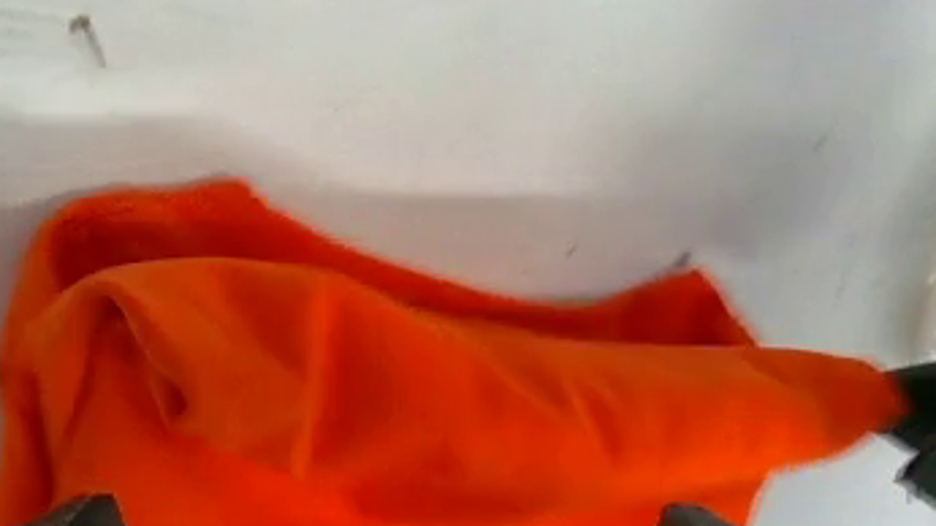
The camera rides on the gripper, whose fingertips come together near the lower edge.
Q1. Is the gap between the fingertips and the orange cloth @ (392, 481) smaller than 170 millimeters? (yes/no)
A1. yes

